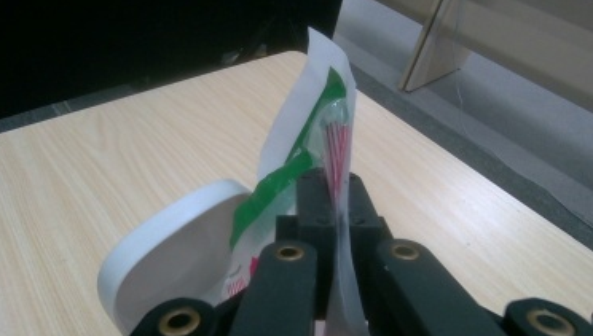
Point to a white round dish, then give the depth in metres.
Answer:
(171, 268), 0.133 metres

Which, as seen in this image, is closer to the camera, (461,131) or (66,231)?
(66,231)

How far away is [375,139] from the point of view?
45.9cm

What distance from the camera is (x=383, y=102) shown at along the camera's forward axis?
1728mm

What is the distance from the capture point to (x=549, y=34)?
1.27m

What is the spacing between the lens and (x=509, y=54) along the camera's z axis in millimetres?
1399

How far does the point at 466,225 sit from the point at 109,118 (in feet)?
1.41

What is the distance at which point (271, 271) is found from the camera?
0.06 meters

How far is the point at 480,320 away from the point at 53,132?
44.9 centimetres

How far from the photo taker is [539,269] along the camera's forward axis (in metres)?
0.35

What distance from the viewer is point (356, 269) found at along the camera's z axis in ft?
0.26

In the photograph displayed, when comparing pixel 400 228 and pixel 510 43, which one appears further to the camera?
pixel 510 43

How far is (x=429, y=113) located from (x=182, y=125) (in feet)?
5.05

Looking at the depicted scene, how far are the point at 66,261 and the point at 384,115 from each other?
415 millimetres

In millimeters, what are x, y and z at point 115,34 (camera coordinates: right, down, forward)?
(-433, -321, 823)

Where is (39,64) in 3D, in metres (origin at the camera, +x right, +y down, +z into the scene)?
(-0.564, -0.227, 0.749)

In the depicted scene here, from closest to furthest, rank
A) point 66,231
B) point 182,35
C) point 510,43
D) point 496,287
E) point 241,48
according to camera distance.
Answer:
point 66,231
point 496,287
point 182,35
point 241,48
point 510,43

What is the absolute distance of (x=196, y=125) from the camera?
1.394 feet
